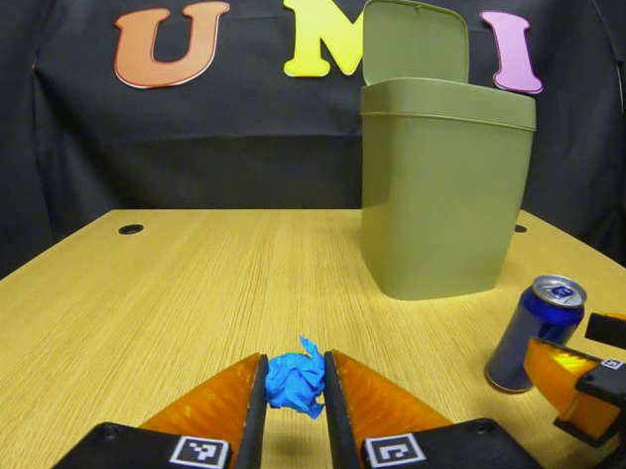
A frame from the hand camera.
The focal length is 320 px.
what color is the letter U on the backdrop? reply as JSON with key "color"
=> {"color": "orange"}
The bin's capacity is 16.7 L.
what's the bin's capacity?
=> 16.7 L
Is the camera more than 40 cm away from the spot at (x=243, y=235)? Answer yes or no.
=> yes
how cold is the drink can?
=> Can't tell from a photo.
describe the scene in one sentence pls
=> A gripper holds a crumpled piece of blue material over a light wooden table, with an open bin, a drink can and part of another gripper to the right, and big colorful letters on a dark backdrop behind.
